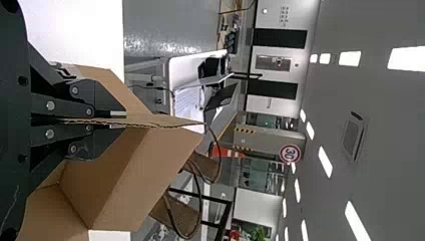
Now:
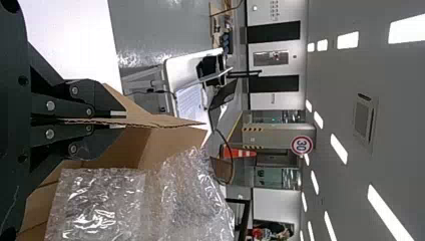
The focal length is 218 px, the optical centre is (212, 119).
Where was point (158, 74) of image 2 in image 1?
[160, 69]
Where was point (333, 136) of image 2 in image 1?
[321, 148]
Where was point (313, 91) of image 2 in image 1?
[309, 102]
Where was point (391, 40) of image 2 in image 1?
[390, 66]
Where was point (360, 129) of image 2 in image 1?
[348, 146]
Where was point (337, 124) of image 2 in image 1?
[327, 137]
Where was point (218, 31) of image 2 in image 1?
[224, 30]
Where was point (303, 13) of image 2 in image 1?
[311, 23]
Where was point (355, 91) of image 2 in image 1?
[349, 109]
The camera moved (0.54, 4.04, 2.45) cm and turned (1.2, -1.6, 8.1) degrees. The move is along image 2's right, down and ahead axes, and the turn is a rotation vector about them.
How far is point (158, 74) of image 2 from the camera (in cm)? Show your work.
In image 1: (160, 69)
Lens distortion: small
Without the rotation = (160, 69) rotated by (-1.2, 1.6, -8.1) degrees = (160, 81)
Parallax in y = 81 - 74 = 7 px, too small to triangulate
Depth: about 204.6 cm
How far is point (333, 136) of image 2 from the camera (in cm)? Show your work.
In image 1: (321, 148)
Lens distortion: small
Without the rotation = (321, 148) rotated by (-1.2, 1.6, -8.1) degrees = (332, 137)
Parallax in x = 332 - 333 = -1 px, too small to triangulate
Depth: about 537.1 cm
